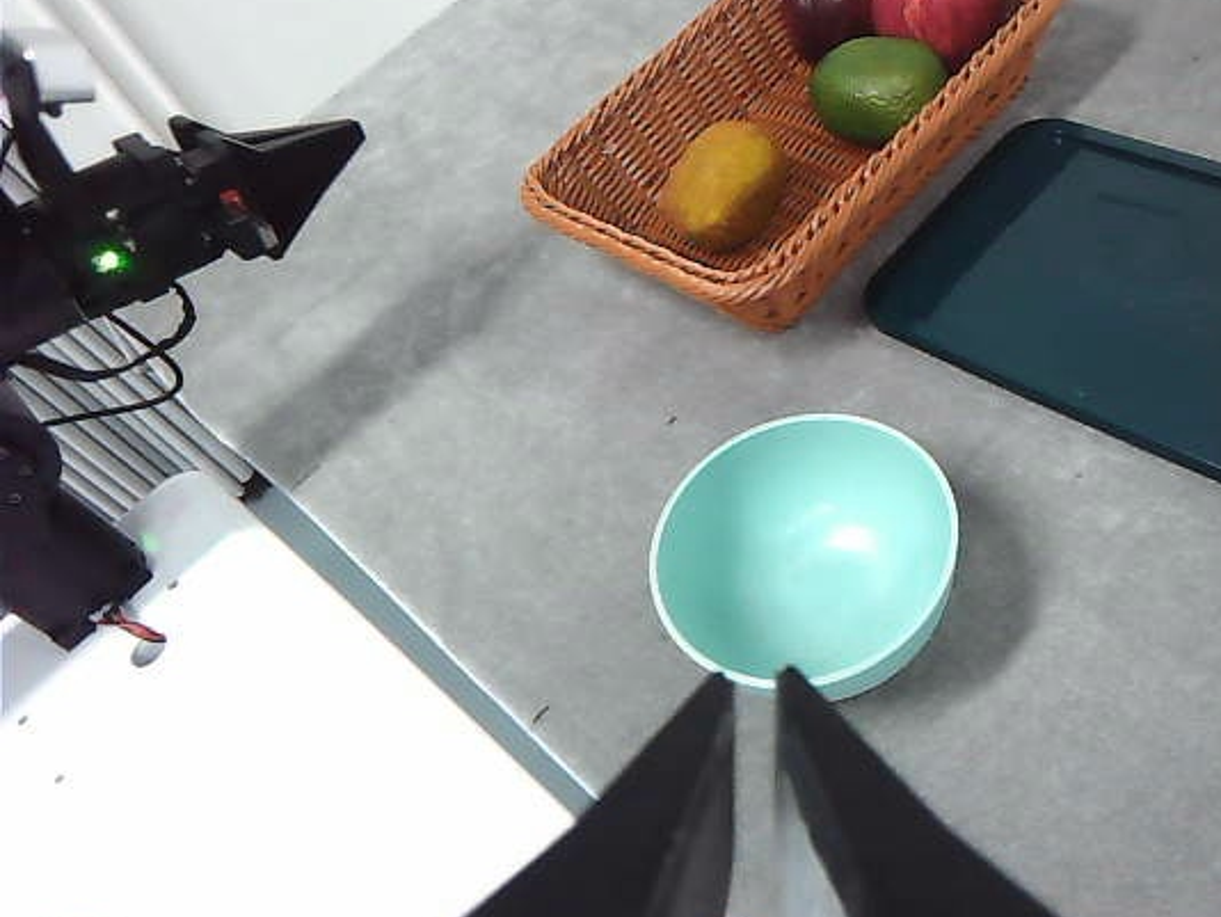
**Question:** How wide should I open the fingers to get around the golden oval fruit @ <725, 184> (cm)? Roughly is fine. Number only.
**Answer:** 6

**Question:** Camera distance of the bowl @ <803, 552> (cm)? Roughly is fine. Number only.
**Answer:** 43

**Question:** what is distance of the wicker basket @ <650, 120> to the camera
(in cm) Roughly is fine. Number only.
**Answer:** 59

